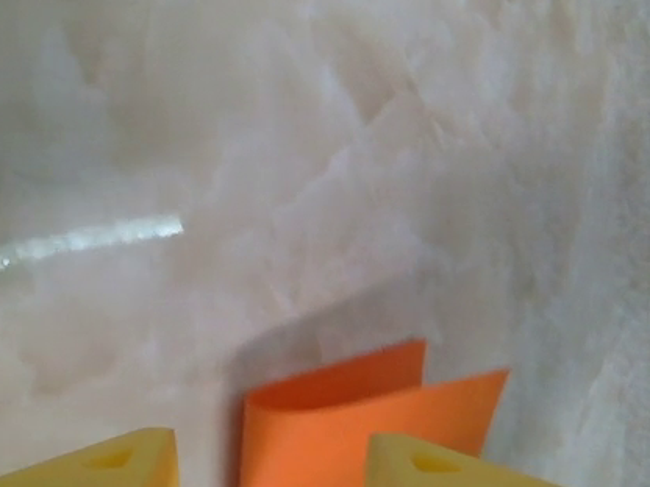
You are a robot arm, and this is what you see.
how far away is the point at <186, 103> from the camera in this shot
Somewhere near 14.1 cm.
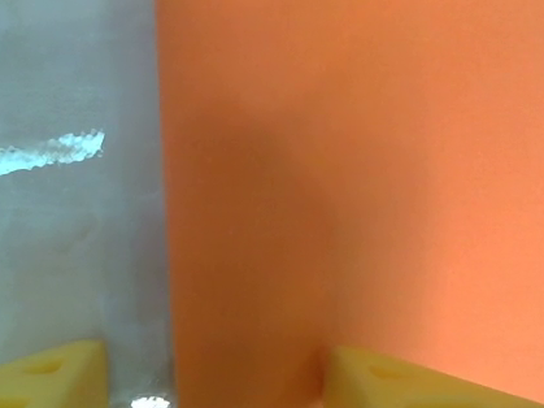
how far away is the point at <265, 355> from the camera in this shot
Somewhere near 9.5 cm.
